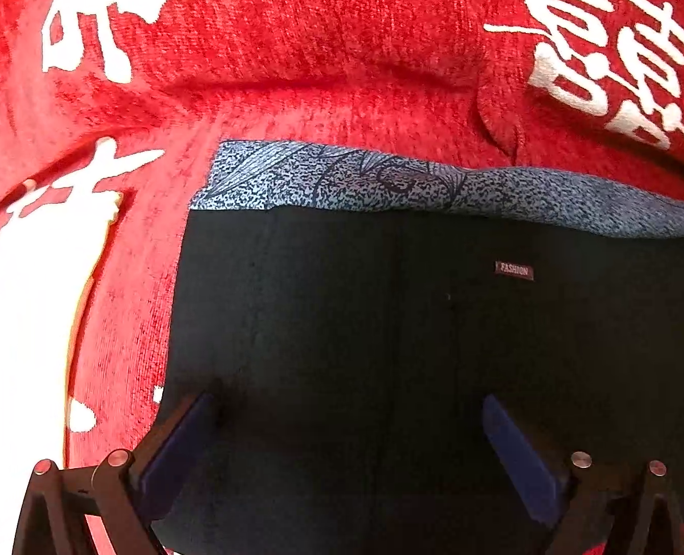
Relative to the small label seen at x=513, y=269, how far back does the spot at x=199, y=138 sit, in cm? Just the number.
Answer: 6.9
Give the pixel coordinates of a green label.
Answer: Can't see any green label.
